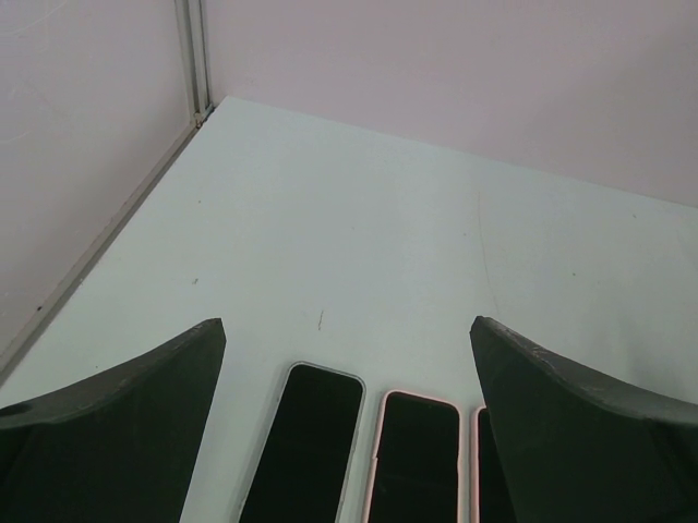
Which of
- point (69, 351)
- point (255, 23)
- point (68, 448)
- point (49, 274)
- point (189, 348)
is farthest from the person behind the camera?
point (255, 23)

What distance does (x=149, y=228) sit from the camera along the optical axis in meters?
0.49

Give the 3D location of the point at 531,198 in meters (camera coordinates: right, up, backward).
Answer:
(0.271, 0.100, -0.642)

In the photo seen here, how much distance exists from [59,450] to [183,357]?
0.05m

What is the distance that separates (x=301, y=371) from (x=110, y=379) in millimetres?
313

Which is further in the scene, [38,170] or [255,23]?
[255,23]

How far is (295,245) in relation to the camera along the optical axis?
506mm

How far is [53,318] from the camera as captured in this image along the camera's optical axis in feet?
1.31

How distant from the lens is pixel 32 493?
62mm

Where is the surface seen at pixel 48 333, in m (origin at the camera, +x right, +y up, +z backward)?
(-0.278, -0.063, -0.386)

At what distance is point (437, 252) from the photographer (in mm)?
538

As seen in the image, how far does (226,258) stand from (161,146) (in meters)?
0.26

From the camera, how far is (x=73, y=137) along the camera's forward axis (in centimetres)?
44.0

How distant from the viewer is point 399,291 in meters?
0.49

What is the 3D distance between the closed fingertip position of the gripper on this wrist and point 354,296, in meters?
0.32

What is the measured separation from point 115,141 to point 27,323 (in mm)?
228

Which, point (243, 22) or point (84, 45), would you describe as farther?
point (243, 22)

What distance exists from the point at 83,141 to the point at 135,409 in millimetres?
472

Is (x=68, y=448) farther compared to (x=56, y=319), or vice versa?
(x=56, y=319)

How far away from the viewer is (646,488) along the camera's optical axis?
0.202 feet

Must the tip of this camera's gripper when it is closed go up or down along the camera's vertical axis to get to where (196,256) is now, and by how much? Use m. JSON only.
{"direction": "up", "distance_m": 0.027}

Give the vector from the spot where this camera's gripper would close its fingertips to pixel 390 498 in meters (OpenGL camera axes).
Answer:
(0.032, -0.169, -0.188)

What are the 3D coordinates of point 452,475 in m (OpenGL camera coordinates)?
(0.084, -0.178, -0.357)

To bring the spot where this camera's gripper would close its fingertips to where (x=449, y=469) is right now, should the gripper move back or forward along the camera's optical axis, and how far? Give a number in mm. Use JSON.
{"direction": "forward", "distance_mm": 210}

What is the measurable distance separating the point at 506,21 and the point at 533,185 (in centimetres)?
24.0

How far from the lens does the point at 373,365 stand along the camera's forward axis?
1.380 ft

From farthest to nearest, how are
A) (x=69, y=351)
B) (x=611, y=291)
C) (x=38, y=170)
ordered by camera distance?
(x=611, y=291) > (x=38, y=170) > (x=69, y=351)
